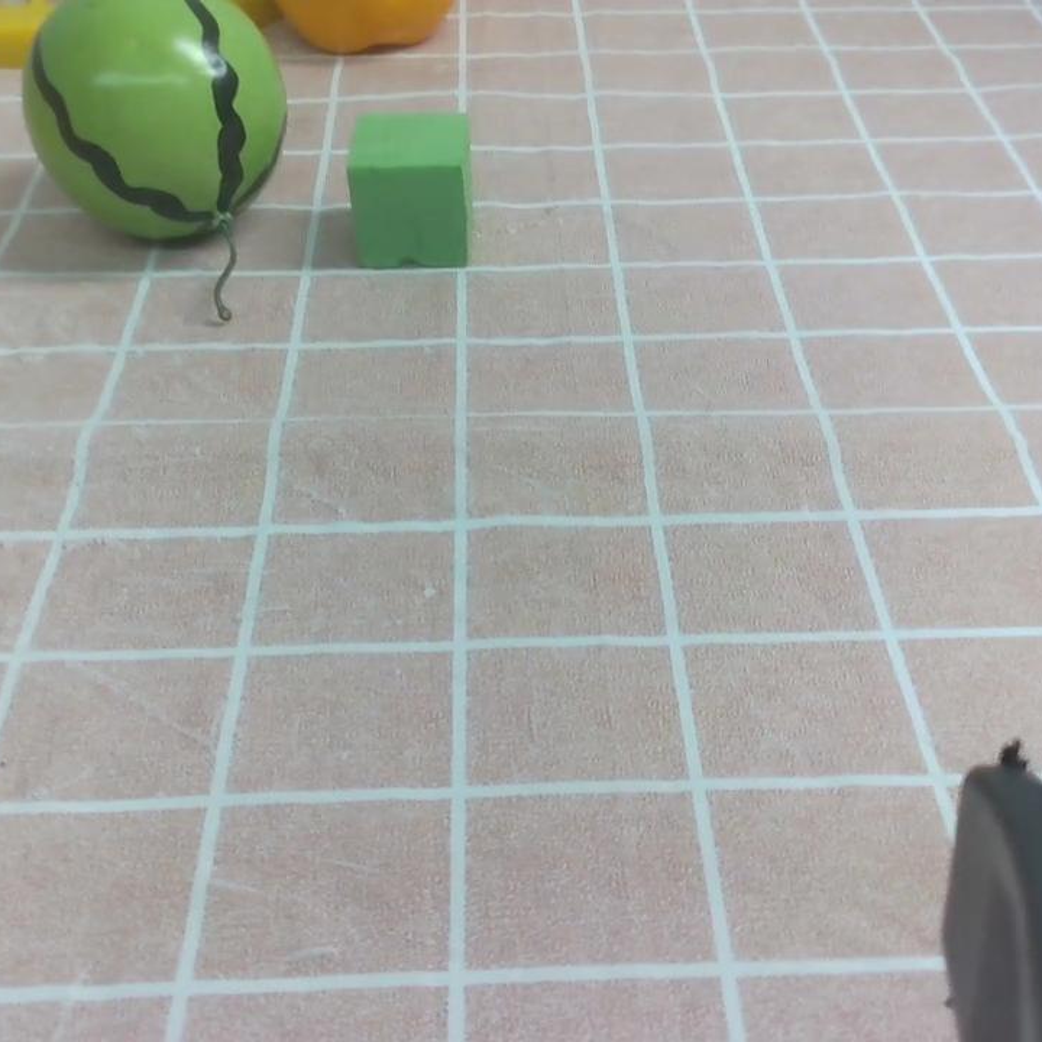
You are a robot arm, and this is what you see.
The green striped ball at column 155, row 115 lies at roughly 0.38 m from the camera.
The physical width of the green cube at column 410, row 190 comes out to 0.04 m.
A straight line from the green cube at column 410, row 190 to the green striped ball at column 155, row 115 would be 0.08 m long.
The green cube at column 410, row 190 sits 0.40 m from the camera.
